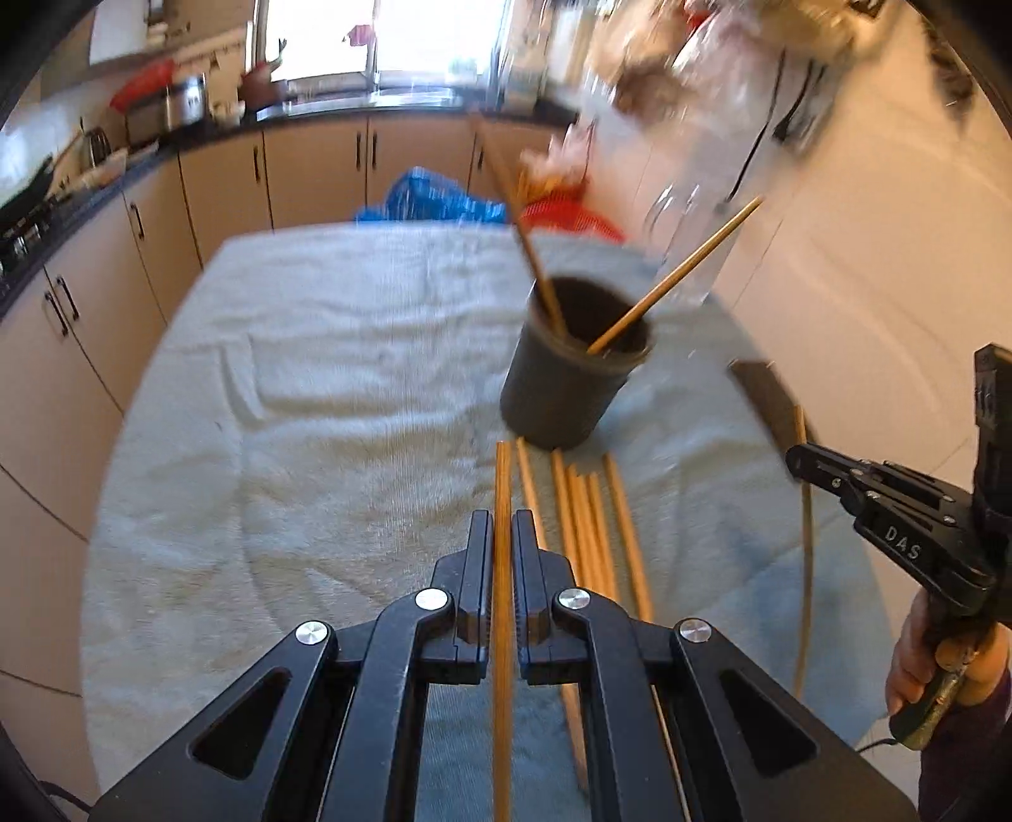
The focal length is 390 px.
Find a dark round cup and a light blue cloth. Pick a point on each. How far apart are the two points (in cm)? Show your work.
Dark round cup: pixel (556, 389), depth ~ 23.8 cm
Light blue cloth: pixel (314, 426), depth ~ 25.6 cm
Gap across the image ~ 17.0 cm
Depth gap = 25.6 - 23.8 = 1.8 cm
Total distance = sqrt(gap across the image**2 + depth gap**2) = sqrt(17.0**2 + 1.8**2) = 17.1 cm
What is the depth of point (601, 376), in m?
0.22
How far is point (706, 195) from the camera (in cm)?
37.6
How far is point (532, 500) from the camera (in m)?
0.25
